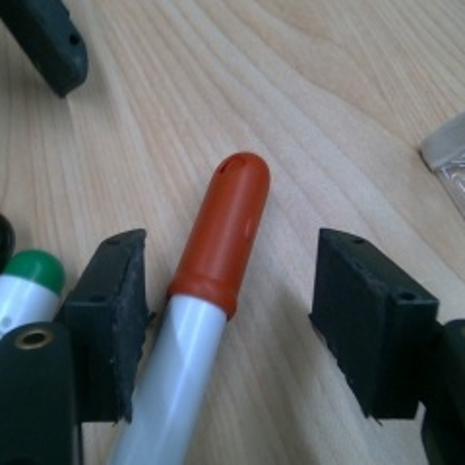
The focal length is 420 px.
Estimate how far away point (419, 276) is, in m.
0.12
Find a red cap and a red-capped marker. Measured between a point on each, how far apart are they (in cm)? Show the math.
Red cap: pixel (208, 276), depth ≈ 9.7 cm
Red-capped marker: pixel (154, 440), depth ≈ 8.1 cm
Gap in the image plane ≈ 3.2 cm
Depth gap = 9.7 - 8.1 = 1.6 cm
Total distance = sqrt(gap in the image plane^2 + depth gap^2) = sqrt(3.2^2 + 1.6^2) = 3.6 cm
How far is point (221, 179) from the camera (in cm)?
10.8
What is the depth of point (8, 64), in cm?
14.8
